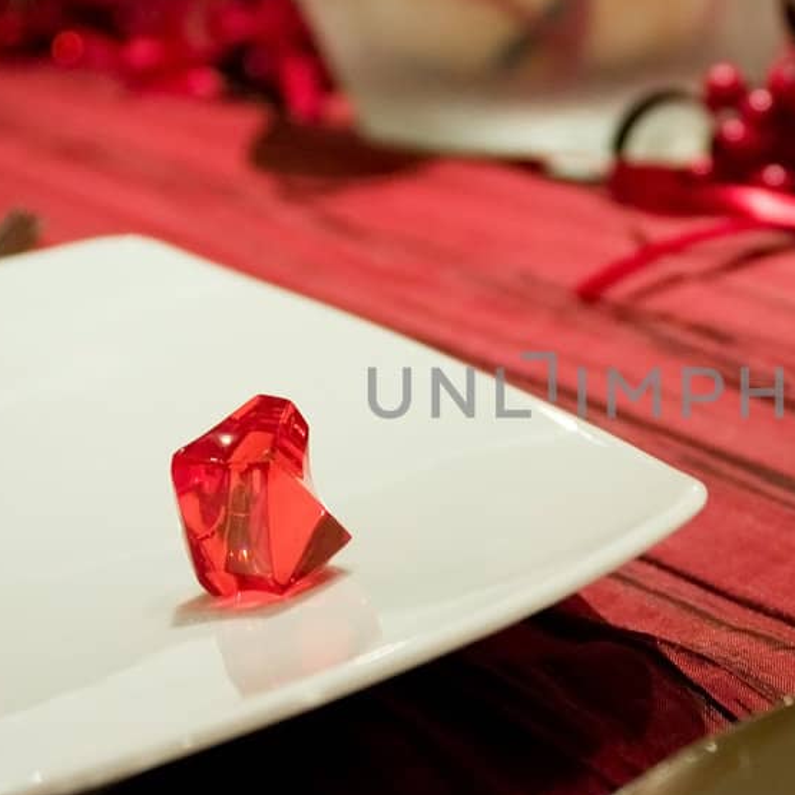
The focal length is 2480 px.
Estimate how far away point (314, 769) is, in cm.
30.5
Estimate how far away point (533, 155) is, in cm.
54.2
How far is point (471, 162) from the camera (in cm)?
54.8
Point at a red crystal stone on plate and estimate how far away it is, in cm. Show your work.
Location: (255, 504)
Endpoints: (239, 408), (268, 596)
Apparent size = √((268 - 239)² + (596 - 408)²) = 190 px
Real size ≈ 2.3 cm
Depth = focal length · real size / apparent size = 2480 · 2.3 / 190 = 30.0 cm
